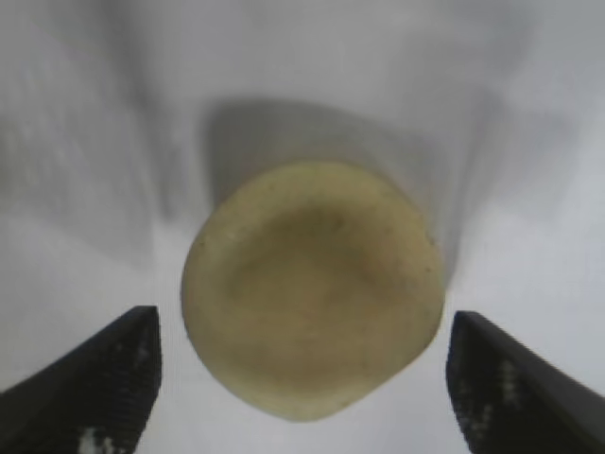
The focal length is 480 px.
farther target (pixel column 209, row 387, pixel column 110, row 358): pixel column 209, row 387
pixel column 461, row 293 distance to camera: 13.3 centimetres
lens-to-pixel column 456, row 330 distance: 11.7 centimetres
lens-to-pixel column 164, row 407 distance: 16.9 centimetres
depth of pixel column 84, row 140: 12.8 centimetres
